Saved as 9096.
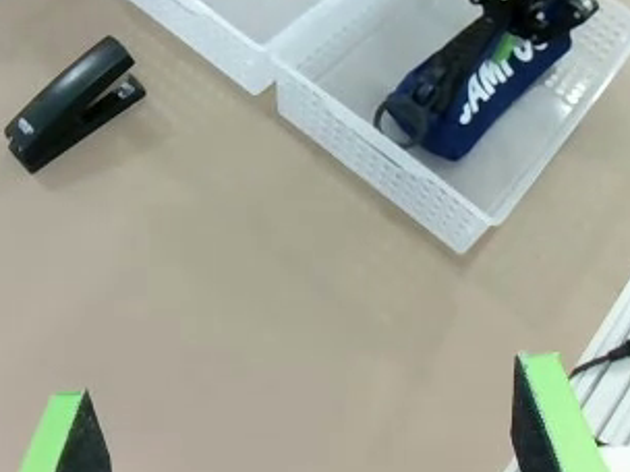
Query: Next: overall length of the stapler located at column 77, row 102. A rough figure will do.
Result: ~0.12 m.
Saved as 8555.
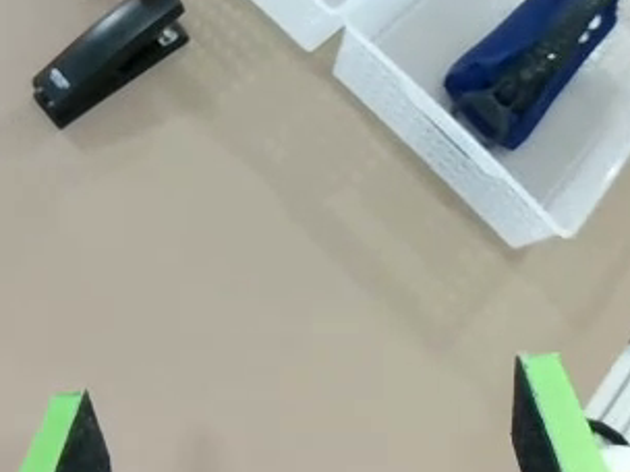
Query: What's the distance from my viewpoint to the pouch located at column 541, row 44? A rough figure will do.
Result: ~0.49 m.
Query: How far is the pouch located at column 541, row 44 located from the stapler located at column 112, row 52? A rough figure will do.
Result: ~0.29 m.
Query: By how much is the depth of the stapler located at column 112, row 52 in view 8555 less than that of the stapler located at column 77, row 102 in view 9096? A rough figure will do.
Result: 0.08 m.
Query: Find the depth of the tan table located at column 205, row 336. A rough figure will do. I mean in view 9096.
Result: ~0.52 m.
